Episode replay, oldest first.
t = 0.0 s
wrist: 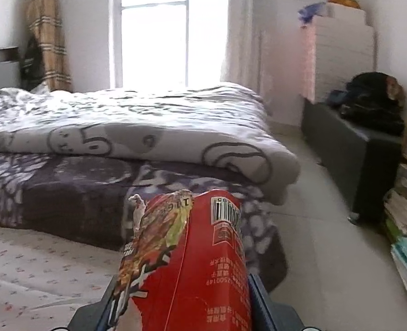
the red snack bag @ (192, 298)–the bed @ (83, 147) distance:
657 mm
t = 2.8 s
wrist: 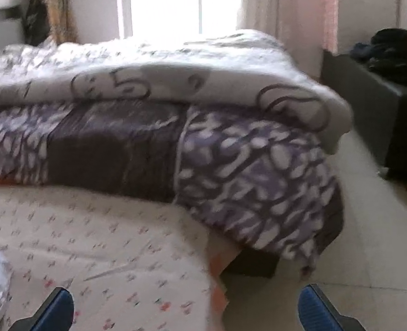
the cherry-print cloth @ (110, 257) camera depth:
341 mm
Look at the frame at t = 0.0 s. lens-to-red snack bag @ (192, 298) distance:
83 mm
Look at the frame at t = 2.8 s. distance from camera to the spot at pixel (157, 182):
474 mm
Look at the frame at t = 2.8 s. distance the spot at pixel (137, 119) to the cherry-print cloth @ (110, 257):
277 mm
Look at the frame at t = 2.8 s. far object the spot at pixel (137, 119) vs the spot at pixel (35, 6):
The spot at pixel (35, 6)
